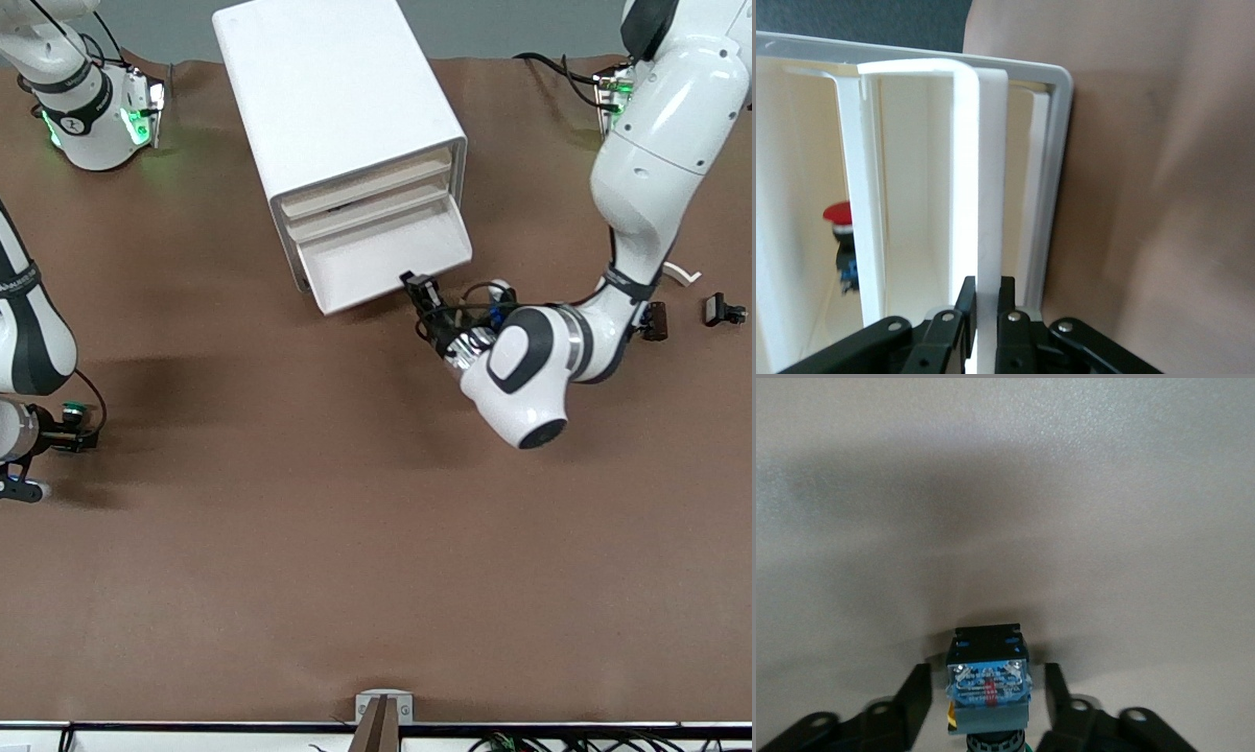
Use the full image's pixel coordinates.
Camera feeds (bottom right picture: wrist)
the button seen at column 987, row 677 distance from viewpoint - 120 millimetres
farther one between pixel column 771, row 712 and pixel column 1150, row 508 - pixel column 771, row 712
viewer distance to pixel column 871, row 729 - 100 millimetres
point-to-point distance the button seen at column 987, row 677–pixel column 1150, row 508 - 99 millimetres
distance from camera to pixel column 1237, row 499 - 130 millimetres
pixel column 958, row 635 camera distance - 139 millimetres
nearer of pixel column 975, row 480 and pixel column 1084, row 626 - pixel column 975, row 480
